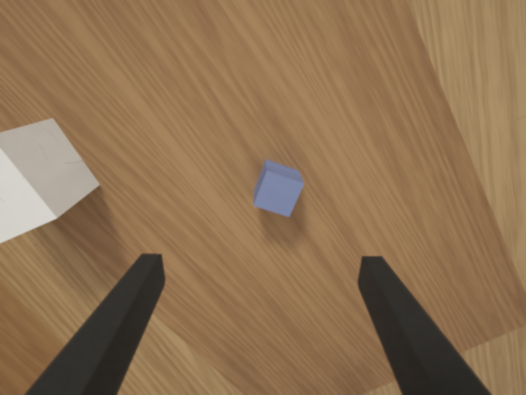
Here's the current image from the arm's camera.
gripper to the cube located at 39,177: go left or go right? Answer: left
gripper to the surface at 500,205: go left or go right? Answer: right
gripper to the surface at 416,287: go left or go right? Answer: right
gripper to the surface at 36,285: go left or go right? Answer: left
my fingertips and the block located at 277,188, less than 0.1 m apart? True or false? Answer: true
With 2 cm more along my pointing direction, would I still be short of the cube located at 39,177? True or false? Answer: true
